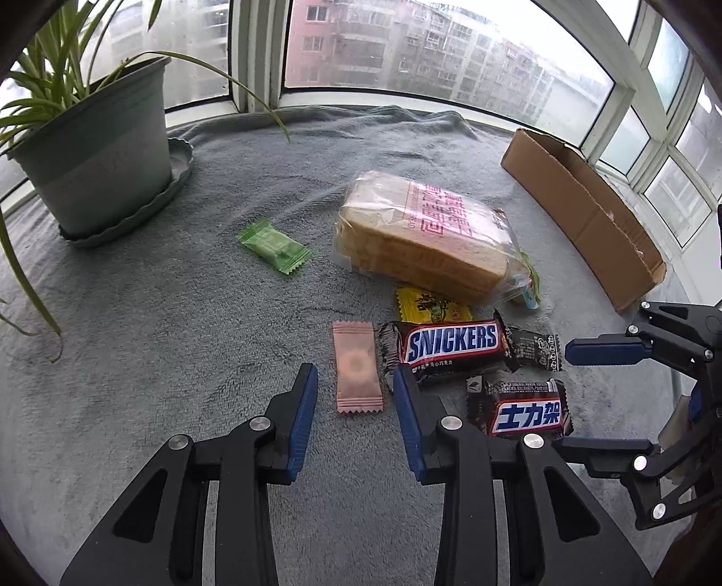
> Between the grey blanket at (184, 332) and the cardboard box, which is nearer the lens?
grey blanket
> I want to know how far the pink bread packet at (357, 379) is from the cardboard box at (562, 171). Measure in metres. Number only.
0.301
> I'm about to grab the pink bread packet. How wide is it in metres? Number only.
0.019
